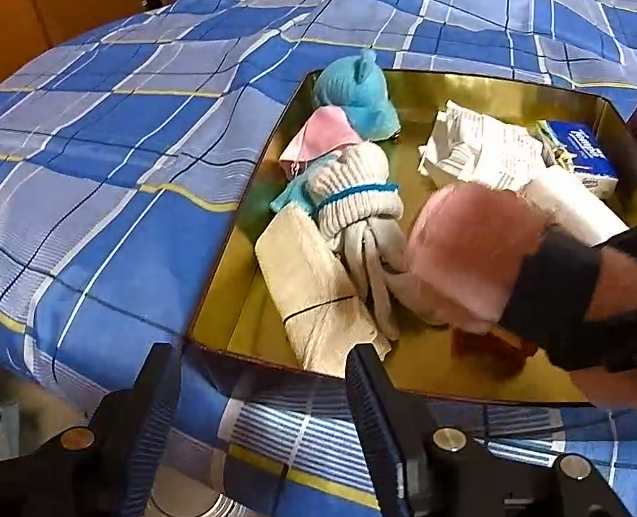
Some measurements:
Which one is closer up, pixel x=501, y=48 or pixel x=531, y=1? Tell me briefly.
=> Pixel x=501, y=48 sits closer.
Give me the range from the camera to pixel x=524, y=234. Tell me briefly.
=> 6.0 in or so.
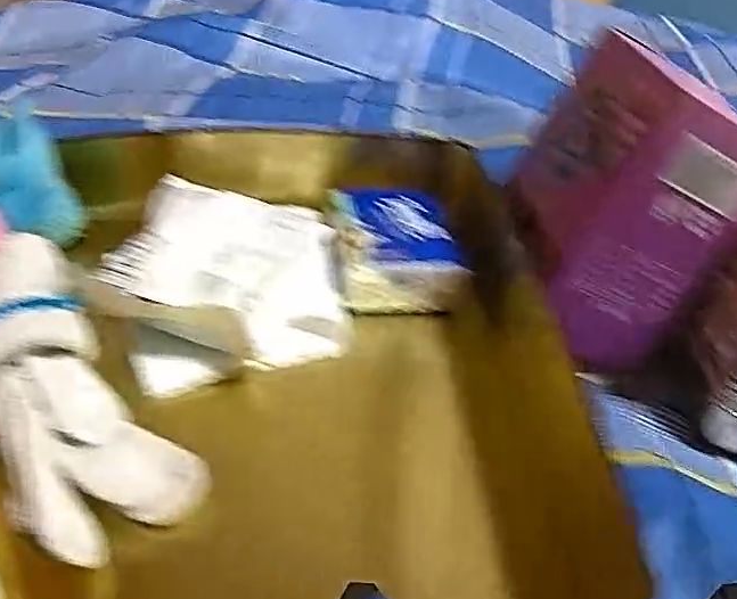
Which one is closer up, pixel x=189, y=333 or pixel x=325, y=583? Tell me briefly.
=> Pixel x=325, y=583 sits closer.
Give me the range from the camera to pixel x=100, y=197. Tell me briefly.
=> 14.3 in or so.
